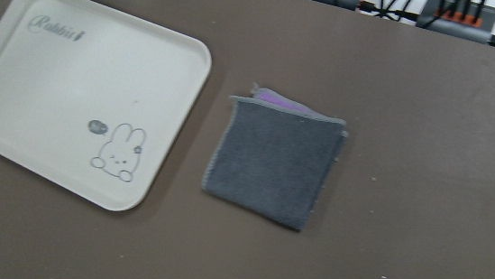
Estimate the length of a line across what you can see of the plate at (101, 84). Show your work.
Real size: about 22.6 cm
Opposite edges: (40, 174), (121, 13)
Size in the image = sqrt((121 - 40)^2 + (174 - 13)^2) = 180 px
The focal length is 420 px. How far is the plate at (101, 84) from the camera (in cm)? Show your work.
Distance from the camera = focal length * real size / size in the image = 420 * 22.6 / 180 = 52.7 cm
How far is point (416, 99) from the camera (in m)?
0.447
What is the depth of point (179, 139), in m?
0.485
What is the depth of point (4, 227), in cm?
50.0
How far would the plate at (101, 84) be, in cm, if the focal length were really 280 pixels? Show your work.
Distance from the camera = focal length * real size / size in the image = 280 * 22.6 / 180 = 35.2 cm
